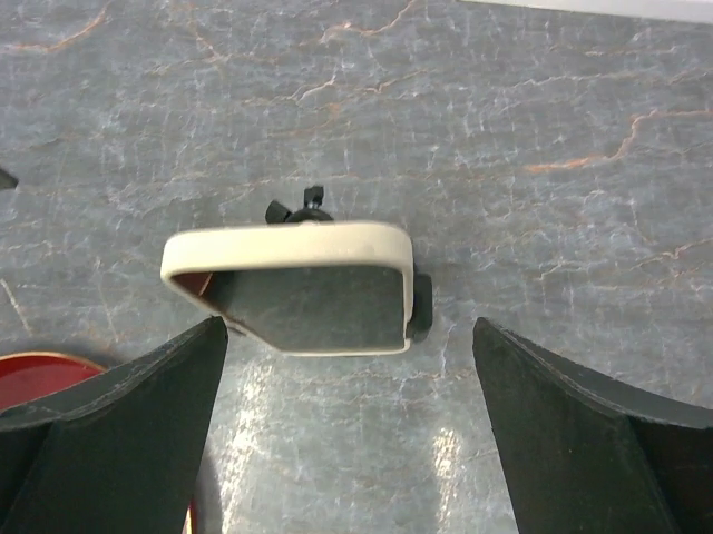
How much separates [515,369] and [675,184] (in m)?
0.349

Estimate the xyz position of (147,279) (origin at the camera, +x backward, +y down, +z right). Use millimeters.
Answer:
(-401, 11, -191)

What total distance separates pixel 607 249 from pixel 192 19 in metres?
0.468

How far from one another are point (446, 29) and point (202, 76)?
0.814 feet

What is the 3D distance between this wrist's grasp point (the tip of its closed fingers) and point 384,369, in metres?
0.218

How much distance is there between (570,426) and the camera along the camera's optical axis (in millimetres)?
83

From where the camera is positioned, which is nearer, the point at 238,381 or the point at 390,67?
the point at 238,381

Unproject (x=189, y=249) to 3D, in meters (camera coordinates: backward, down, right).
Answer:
(-0.124, -0.005, -0.047)

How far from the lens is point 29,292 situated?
415 millimetres

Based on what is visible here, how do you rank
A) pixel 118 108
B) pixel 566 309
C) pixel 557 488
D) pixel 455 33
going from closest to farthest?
pixel 557 488, pixel 566 309, pixel 455 33, pixel 118 108

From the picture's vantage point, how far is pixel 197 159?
1.385ft

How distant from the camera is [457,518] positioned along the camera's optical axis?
0.325 m

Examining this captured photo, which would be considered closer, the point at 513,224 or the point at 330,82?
the point at 513,224

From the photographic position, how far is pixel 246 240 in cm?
12.3

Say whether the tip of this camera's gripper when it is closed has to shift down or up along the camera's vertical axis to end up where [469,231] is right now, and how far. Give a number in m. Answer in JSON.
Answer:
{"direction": "up", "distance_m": 0.051}

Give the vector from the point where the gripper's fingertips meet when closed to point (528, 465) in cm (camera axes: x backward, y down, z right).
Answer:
(4.6, 2.6, 4.3)

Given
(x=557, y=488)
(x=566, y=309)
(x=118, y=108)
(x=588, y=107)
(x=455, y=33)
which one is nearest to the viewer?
(x=557, y=488)

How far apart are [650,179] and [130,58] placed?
0.518 m

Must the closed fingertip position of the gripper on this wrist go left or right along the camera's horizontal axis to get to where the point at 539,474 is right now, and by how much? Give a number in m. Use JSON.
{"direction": "right", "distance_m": 0.043}

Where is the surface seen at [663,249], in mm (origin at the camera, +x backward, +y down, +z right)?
(-348, -15, 249)

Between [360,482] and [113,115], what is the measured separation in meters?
0.428

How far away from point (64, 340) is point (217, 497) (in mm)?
203

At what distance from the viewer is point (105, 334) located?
0.395m

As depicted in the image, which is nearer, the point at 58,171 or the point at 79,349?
the point at 79,349

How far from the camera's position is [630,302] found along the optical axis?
34.3 cm

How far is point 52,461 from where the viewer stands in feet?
0.211

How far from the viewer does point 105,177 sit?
0.432m
